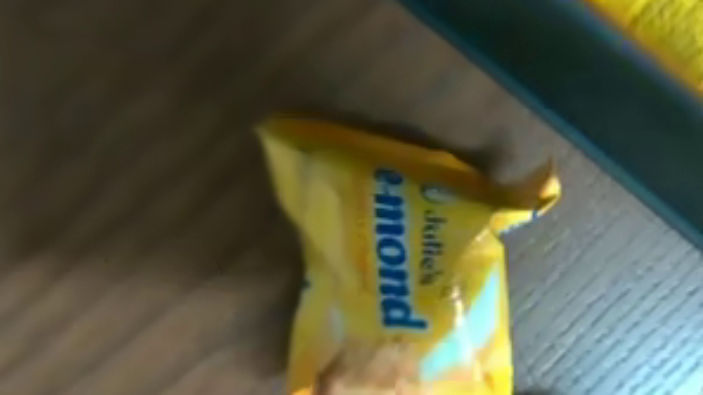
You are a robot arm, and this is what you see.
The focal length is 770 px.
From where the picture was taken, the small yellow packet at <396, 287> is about 147 mm away.
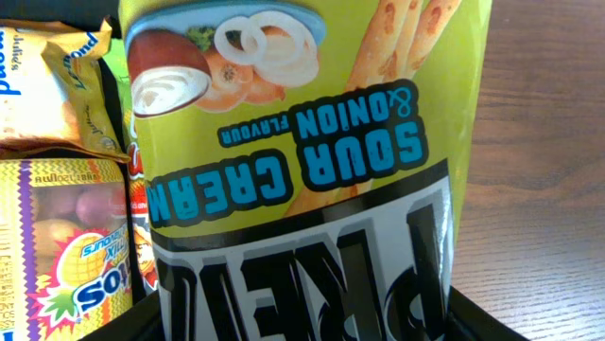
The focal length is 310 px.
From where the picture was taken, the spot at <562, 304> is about 240 mm away.
